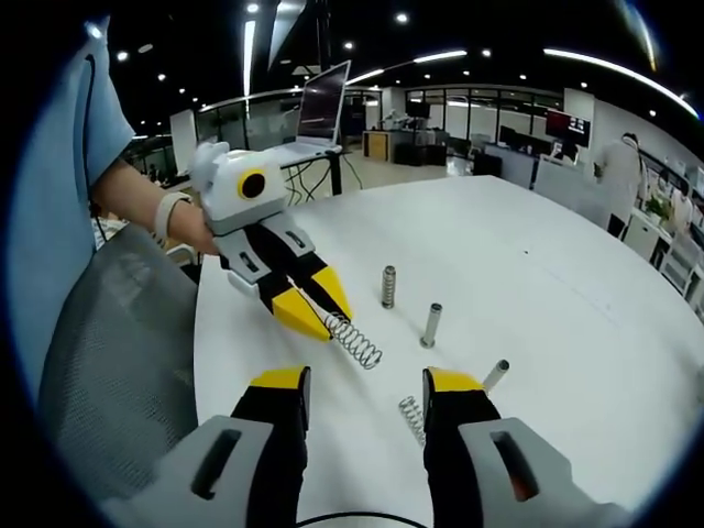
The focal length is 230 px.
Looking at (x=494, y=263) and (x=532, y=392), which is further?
(x=494, y=263)

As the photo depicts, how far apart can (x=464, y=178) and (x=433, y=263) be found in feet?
2.235

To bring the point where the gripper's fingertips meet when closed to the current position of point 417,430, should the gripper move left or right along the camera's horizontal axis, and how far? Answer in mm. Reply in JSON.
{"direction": "right", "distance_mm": 44}

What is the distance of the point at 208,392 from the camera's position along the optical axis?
18.6 cm

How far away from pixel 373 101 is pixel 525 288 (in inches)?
250.20

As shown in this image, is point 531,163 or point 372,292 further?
point 531,163

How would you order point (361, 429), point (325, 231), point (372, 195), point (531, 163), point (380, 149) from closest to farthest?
point (361, 429)
point (325, 231)
point (372, 195)
point (531, 163)
point (380, 149)

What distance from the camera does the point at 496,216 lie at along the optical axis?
21.27 inches

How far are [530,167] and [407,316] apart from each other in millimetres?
4555

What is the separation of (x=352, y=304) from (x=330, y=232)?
21.2cm

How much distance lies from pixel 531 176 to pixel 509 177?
0.451m

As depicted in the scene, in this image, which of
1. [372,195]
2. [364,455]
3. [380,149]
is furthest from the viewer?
[380,149]

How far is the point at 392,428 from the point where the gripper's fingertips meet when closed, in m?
0.092

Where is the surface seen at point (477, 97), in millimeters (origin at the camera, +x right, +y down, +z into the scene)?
(2805, -4152, 3995)

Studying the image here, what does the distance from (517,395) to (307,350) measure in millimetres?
234

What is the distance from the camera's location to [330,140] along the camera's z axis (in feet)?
1.696

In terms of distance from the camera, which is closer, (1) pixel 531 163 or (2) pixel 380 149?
(1) pixel 531 163

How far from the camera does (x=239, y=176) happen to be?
0.512 feet

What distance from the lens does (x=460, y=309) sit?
283 millimetres

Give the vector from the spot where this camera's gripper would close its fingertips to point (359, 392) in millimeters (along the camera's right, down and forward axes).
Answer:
(-7, 56, 75)

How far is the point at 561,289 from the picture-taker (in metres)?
0.295

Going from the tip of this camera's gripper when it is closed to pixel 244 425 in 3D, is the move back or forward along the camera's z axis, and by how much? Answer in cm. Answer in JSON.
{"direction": "back", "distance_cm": 6.9}

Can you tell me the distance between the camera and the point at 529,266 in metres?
0.353

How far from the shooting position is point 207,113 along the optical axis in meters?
4.002

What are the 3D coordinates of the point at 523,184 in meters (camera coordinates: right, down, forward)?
(2.925, -1.534, 3.306)

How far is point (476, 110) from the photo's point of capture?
13.797ft

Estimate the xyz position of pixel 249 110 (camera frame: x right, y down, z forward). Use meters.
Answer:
(-2.890, -4.041, 4.434)
